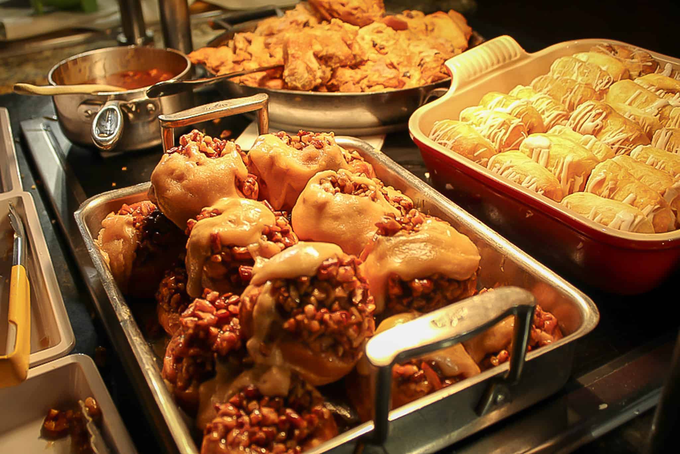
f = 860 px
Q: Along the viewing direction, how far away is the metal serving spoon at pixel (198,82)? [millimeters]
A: around 1026 mm
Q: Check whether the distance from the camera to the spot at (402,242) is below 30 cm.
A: no
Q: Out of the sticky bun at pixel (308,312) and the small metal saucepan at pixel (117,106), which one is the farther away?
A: the small metal saucepan
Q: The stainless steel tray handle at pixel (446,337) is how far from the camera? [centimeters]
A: around 60.0 cm
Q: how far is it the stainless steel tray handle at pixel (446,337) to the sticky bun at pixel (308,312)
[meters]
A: around 0.105 m
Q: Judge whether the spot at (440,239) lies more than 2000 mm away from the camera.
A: no
